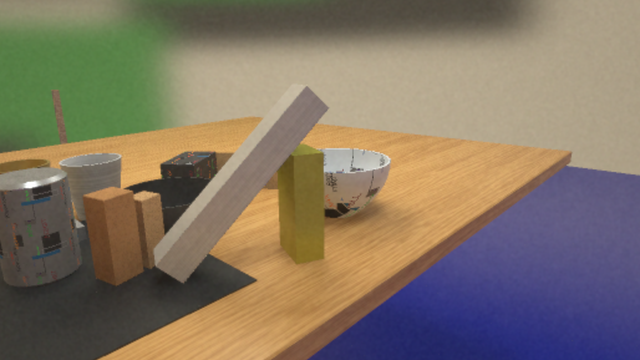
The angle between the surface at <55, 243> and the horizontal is 90°.
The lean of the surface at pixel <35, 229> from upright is 0°.
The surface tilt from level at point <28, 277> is 90°.
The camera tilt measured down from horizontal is 16°.
